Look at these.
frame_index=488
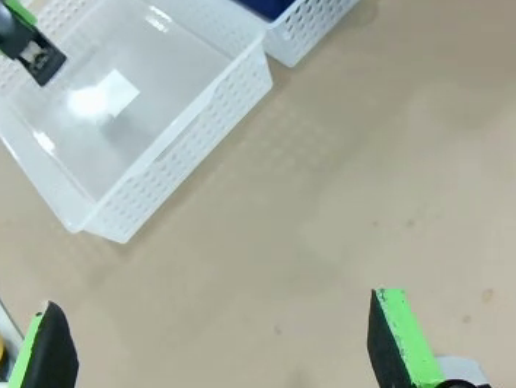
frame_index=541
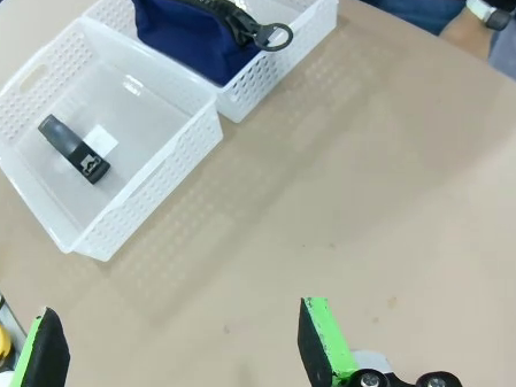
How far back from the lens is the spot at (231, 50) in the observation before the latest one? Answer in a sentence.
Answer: Relative to the camera, the spot at (231, 50) in the observation before the latest one sits at a depth of 18.6 inches.
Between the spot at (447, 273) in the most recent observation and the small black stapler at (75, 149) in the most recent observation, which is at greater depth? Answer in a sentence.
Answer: Measured from the camera, the farther of the spot at (447, 273) in the most recent observation and the small black stapler at (75, 149) in the most recent observation is the small black stapler at (75, 149) in the most recent observation.
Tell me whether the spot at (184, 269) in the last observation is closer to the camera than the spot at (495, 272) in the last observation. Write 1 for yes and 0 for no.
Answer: 0
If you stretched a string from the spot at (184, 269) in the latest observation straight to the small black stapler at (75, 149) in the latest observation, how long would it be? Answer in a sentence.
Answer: The actual distance between the spot at (184, 269) in the latest observation and the small black stapler at (75, 149) in the latest observation is close to 7.8 inches.
